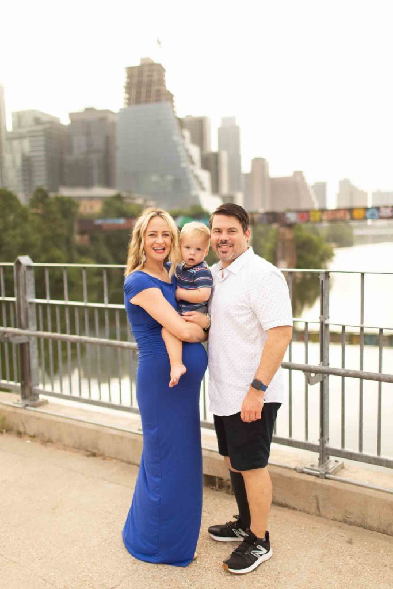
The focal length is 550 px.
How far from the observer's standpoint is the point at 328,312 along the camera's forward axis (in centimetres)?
302

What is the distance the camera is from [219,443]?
2646 mm

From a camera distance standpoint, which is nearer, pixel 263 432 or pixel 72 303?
pixel 263 432

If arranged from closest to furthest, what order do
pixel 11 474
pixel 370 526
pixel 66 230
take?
pixel 370 526 → pixel 11 474 → pixel 66 230

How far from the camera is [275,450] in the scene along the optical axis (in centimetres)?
344

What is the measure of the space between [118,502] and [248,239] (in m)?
1.74

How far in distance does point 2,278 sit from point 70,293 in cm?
2221

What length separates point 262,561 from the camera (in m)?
2.50

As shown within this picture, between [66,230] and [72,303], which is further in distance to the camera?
[66,230]

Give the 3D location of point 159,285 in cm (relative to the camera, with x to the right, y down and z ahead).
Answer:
(-17, -4, 246)

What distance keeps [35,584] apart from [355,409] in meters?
12.2

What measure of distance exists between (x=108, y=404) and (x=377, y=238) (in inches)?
2753

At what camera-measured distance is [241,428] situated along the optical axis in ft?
7.86

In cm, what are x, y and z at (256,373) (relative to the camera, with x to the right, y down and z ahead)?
(25, 33, 230)

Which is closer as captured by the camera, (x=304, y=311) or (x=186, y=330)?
(x=186, y=330)

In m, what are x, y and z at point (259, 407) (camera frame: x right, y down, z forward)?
(0.26, 0.47, 2.30)

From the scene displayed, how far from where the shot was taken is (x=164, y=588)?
233 cm

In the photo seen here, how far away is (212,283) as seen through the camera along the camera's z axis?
250 centimetres

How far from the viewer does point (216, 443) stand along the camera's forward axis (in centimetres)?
356

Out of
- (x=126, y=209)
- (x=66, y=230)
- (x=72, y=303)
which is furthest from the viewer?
(x=126, y=209)

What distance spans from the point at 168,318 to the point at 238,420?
1.77 feet

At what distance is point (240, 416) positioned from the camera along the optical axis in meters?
2.36

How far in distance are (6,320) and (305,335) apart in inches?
107
